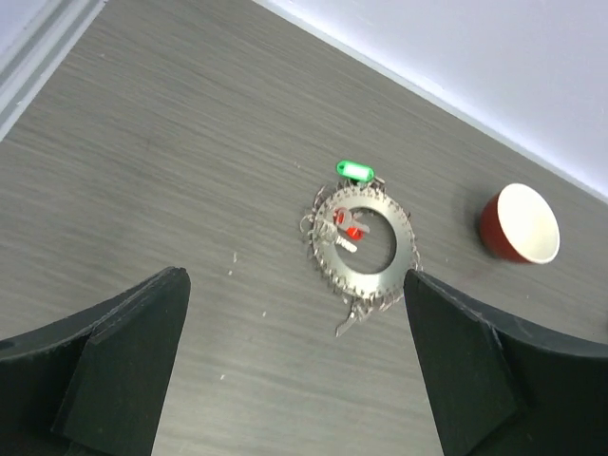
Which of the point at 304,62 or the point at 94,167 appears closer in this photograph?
the point at 94,167

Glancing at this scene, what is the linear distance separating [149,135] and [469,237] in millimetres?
452

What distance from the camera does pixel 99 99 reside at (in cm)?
39.8

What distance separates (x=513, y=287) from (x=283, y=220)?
0.367 meters

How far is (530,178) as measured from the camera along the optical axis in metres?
0.658

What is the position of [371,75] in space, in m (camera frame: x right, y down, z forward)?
(0.105, -0.243, 0.583)

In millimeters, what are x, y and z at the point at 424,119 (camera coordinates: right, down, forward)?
(191, -178, 597)

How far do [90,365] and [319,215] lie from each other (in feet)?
1.267

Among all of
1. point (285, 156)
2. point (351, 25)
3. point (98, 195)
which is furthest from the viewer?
point (351, 25)

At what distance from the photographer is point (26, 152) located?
13.88 inches

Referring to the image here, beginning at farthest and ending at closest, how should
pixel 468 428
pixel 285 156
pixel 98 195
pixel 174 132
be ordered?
pixel 285 156 > pixel 174 132 > pixel 98 195 > pixel 468 428

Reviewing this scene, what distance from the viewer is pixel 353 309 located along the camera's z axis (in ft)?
1.422

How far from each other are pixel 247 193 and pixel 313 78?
21.7cm

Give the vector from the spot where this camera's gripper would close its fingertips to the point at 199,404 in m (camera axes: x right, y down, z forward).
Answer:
(-0.094, 0.141, 0.190)

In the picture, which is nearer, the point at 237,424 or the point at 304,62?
the point at 237,424

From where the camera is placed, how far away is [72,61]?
15.76 inches

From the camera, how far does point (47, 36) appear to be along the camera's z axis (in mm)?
406

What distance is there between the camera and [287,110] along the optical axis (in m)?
0.494

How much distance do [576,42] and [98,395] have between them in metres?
0.670

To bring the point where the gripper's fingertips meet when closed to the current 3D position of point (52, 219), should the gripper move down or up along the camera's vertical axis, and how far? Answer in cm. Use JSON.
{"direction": "up", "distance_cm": 2.8}

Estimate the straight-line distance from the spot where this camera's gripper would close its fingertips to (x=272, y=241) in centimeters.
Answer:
27.5

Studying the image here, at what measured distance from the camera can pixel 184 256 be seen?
378mm

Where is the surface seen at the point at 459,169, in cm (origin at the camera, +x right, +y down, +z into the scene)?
(24.5, -9.6, 58.9)

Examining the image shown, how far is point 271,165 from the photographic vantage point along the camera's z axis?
455mm

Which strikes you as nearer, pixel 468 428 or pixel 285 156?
pixel 468 428

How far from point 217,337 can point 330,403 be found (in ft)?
0.448

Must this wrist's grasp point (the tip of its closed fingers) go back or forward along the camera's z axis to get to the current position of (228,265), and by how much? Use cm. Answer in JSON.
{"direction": "forward", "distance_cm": 24.4}
